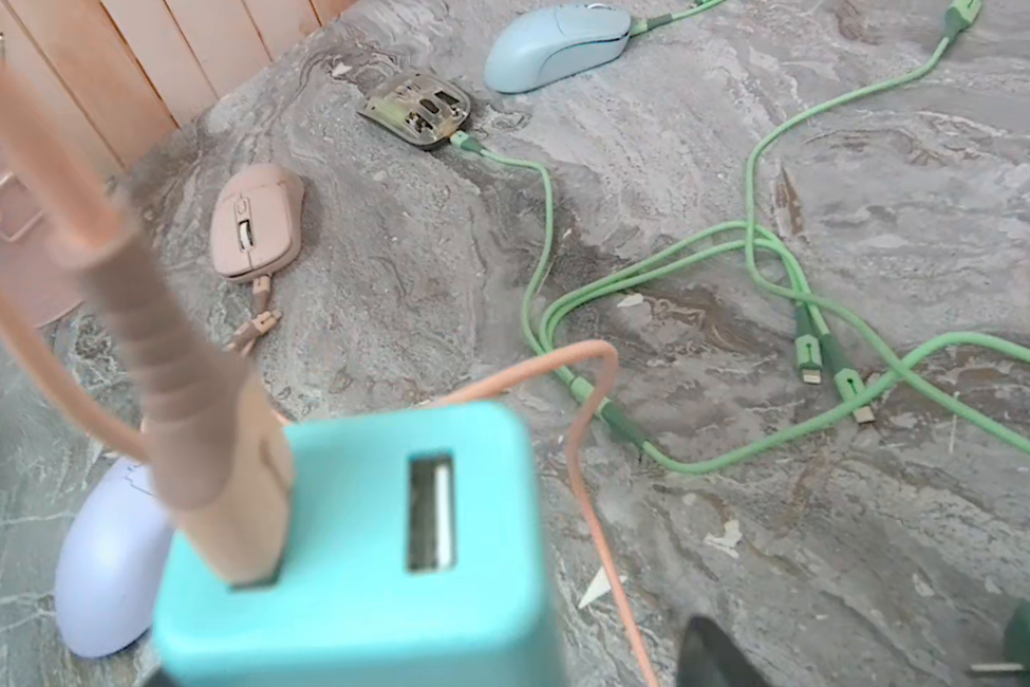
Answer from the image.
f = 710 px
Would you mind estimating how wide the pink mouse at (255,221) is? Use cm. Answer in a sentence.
Side to side, the width of the pink mouse at (255,221) is about 6.4 cm.
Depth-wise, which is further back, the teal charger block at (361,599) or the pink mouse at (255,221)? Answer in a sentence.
Between the teal charger block at (361,599) and the pink mouse at (255,221), the greater distance from the camera belongs to the pink mouse.
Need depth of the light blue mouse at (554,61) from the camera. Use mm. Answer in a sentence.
From where the picture was taken, the light blue mouse at (554,61) is about 502 mm away.
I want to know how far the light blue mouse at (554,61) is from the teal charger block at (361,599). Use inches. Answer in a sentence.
The Euclidean distance from the light blue mouse at (554,61) to the teal charger block at (361,599) measures 18.4 in.
